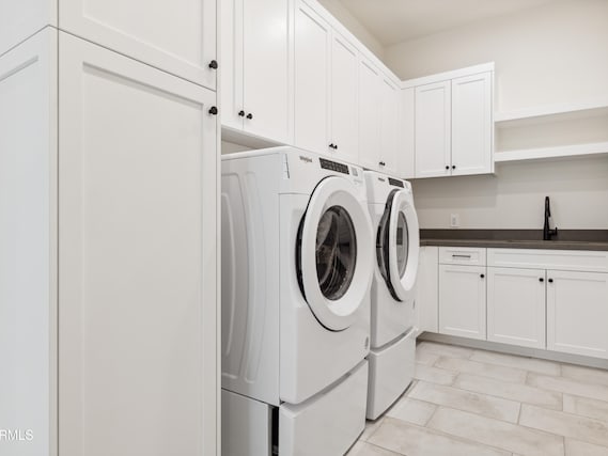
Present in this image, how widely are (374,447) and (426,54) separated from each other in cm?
358

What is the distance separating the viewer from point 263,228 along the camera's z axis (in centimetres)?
143

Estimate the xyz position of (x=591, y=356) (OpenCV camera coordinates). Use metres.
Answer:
(2.02, 0.90, 2.72)

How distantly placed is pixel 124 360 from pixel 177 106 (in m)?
0.72

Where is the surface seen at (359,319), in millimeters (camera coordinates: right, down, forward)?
(251, 418, 1740)

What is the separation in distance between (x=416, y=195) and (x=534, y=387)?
81.1 inches

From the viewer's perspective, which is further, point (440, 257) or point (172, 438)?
point (440, 257)

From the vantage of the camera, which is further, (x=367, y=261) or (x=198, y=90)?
(x=367, y=261)

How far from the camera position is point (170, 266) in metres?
1.09

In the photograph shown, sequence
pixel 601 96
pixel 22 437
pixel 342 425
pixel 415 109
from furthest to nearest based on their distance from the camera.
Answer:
pixel 415 109 > pixel 601 96 > pixel 342 425 > pixel 22 437

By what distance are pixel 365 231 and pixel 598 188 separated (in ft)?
8.27

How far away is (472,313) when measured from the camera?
310 centimetres

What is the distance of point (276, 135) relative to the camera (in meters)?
2.03

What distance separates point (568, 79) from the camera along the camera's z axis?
3.23 meters

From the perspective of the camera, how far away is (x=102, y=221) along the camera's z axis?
916mm

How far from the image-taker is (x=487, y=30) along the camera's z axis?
11.6 ft

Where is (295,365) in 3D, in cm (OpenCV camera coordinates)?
(-3, 49, 136)

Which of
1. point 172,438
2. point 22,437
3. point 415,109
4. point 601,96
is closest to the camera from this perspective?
point 22,437

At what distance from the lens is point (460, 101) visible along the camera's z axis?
133 inches

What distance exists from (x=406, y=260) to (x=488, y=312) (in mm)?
1136

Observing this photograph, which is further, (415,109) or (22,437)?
(415,109)

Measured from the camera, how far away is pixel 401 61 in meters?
4.01

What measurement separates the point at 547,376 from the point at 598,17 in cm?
284
